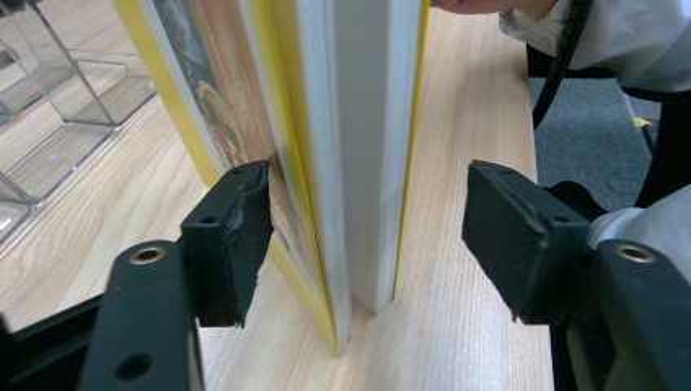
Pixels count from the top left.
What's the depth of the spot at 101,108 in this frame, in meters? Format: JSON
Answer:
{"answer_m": 0.261}
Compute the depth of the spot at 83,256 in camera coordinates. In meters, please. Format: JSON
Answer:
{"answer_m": 0.201}
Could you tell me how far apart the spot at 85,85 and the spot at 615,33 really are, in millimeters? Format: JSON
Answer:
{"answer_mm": 374}
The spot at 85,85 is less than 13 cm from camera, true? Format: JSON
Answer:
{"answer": false}
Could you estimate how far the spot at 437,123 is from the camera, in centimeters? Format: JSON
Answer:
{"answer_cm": 26.8}
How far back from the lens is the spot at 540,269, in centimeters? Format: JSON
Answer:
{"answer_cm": 7.3}
